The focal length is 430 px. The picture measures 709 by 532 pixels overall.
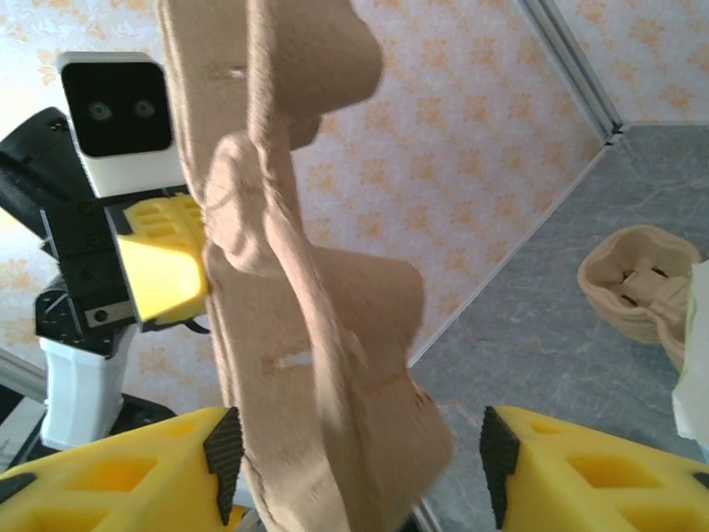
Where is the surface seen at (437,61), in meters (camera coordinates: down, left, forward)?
(-0.342, -0.133, 0.734)

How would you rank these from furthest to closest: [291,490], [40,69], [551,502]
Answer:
1. [40,69]
2. [291,490]
3. [551,502]

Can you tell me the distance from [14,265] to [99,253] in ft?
1.812

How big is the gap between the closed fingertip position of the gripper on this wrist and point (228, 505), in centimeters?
3.1

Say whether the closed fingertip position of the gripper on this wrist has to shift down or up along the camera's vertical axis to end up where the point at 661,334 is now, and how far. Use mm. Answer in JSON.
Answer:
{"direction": "down", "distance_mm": 34}

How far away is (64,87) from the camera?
180 mm

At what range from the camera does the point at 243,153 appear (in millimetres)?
108

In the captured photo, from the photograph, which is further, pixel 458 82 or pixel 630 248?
pixel 458 82

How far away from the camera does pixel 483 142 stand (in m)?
0.804

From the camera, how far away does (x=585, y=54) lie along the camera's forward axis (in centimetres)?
77.5

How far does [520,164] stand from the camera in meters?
0.840

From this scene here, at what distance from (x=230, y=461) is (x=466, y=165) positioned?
788 mm

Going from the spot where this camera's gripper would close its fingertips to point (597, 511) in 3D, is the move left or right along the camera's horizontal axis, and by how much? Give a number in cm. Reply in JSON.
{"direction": "right", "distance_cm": 3.0}

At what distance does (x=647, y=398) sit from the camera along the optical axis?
18.83 inches

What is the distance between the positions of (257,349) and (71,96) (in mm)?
138

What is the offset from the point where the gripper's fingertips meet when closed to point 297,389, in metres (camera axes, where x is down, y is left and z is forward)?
(0.008, 0.021, 0.053)

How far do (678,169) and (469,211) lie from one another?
333 millimetres

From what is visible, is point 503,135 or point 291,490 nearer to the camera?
point 291,490

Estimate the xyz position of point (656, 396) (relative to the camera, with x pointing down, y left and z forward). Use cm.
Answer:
(14.8, -32.8, 47.3)

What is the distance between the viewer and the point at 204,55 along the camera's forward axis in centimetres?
12.9

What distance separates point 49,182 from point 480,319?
650mm

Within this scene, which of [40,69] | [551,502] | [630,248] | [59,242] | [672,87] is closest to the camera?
[551,502]

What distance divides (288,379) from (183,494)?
80 mm

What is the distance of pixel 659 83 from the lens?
704 millimetres

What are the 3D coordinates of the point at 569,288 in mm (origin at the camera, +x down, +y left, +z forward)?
(40, -320, 653)

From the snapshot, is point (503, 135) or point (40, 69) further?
point (503, 135)

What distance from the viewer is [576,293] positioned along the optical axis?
2.095 feet
